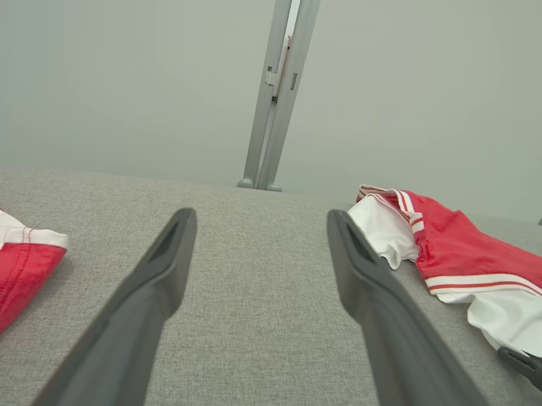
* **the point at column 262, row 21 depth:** 63.5 centimeters.
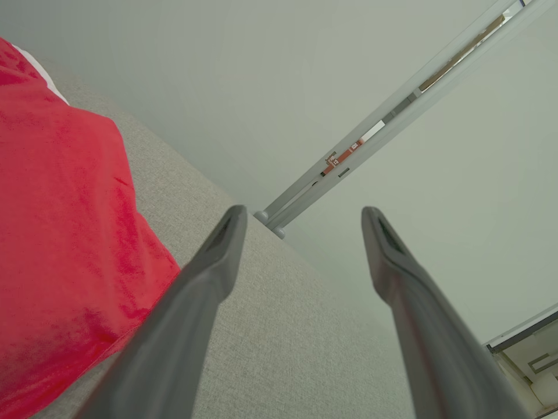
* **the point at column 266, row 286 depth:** 36.1 centimeters.
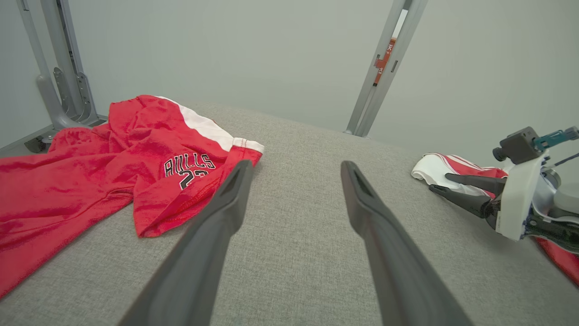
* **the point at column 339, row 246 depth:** 22.6 centimeters.
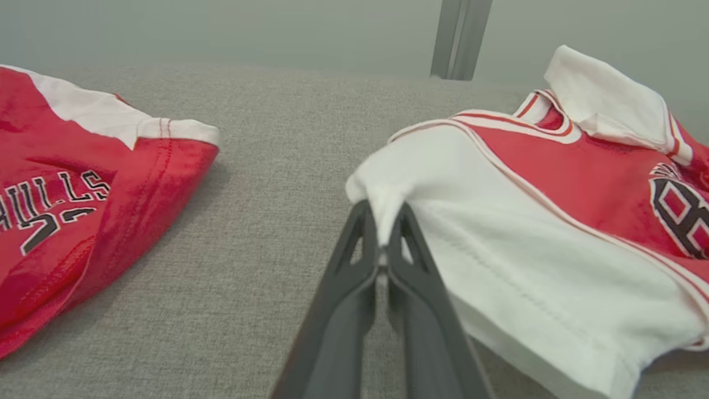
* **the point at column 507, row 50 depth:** 67.8 centimeters.
